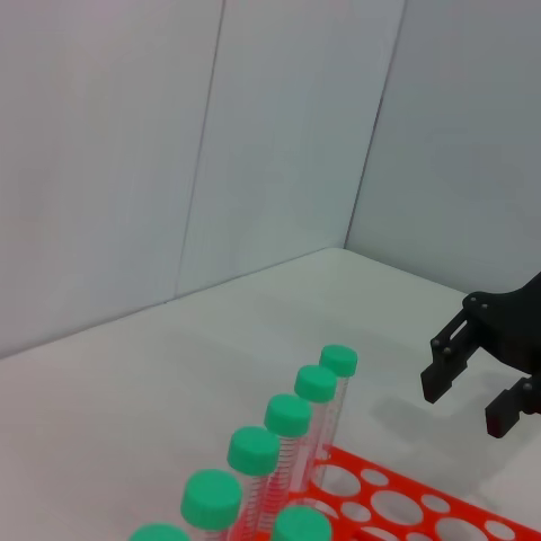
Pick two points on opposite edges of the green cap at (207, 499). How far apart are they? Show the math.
Real size ≈ 2.1 cm
Opposite edges: (183, 493), (239, 507)
Size in pixels = sqrt((239 - 183)^2 + (507 - 493)^2) = 58 px
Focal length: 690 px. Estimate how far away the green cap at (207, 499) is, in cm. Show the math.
Depth = focal length * real size / size in pixels = 690 * 2.1 / 58 = 25.0 cm
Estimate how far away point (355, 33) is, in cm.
82.4
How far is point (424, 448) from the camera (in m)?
0.529
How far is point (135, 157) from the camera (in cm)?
56.7
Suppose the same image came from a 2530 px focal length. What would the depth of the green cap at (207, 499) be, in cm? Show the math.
Depth = focal length * real size / size in pixels = 2530 * 2.1 / 58 = 91.6 cm
